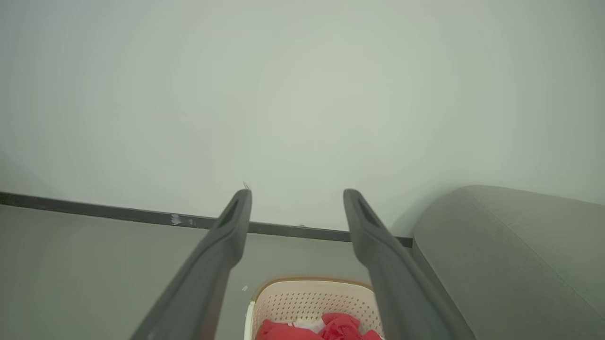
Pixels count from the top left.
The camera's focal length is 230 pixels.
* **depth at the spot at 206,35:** 455 millimetres
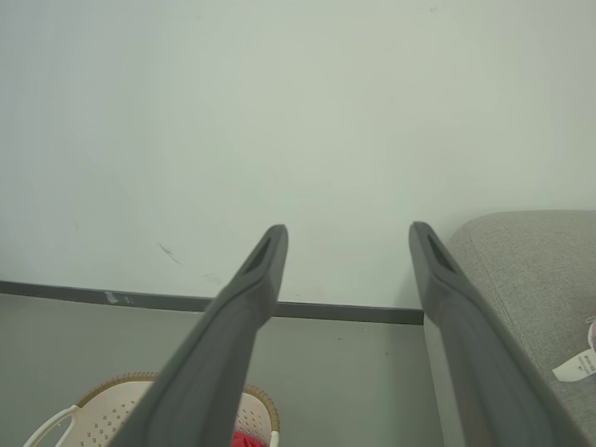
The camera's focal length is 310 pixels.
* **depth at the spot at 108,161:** 603 millimetres
